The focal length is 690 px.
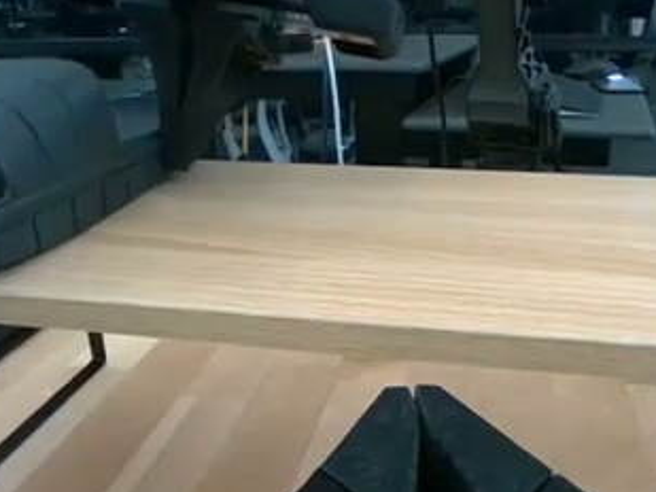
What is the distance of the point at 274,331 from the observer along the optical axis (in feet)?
0.70

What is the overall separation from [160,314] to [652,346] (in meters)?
0.15

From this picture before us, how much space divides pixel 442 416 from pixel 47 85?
0.25 m

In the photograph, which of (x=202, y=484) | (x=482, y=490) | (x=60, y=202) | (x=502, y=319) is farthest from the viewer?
(x=202, y=484)

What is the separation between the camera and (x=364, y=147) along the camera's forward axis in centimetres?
115.8

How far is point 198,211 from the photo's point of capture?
12.67 inches

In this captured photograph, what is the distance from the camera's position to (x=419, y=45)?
125.7cm

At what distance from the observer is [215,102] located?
0.36 m

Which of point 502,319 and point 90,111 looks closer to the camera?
point 502,319

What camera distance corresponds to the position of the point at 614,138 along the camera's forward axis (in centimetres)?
99.7

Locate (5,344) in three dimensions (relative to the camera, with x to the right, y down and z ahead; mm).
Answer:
(-263, 81, 563)

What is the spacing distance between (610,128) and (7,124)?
92.9 centimetres

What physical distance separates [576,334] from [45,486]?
0.32 m

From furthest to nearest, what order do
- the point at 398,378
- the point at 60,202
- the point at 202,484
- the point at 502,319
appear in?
1. the point at 398,378
2. the point at 202,484
3. the point at 60,202
4. the point at 502,319

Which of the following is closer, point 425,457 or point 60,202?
point 425,457

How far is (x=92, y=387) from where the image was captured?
19.64 inches

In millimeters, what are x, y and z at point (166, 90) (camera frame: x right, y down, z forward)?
(-80, -77, 351)

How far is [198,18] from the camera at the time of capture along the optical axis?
1.129ft

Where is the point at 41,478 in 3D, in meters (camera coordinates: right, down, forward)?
(-0.165, 0.134, 0.392)

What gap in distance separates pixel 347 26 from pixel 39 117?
146 millimetres

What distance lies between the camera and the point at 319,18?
1.115ft

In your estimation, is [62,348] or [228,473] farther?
[62,348]

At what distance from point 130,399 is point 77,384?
1.96 inches
